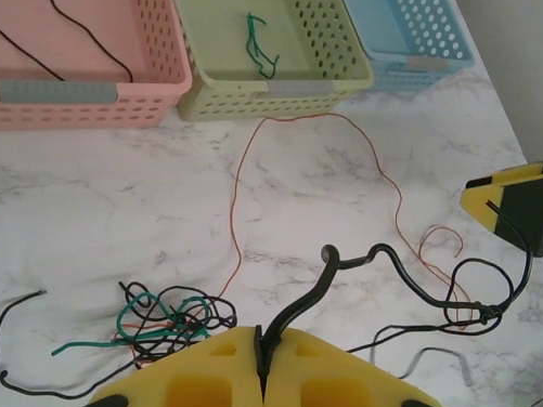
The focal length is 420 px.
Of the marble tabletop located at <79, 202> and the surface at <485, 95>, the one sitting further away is the surface at <485, 95>.
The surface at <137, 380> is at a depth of 0.068 metres.
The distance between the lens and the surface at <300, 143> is 0.502 metres.
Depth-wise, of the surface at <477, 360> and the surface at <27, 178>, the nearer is the surface at <27, 178>.
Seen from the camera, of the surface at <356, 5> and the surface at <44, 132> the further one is the surface at <356, 5>.
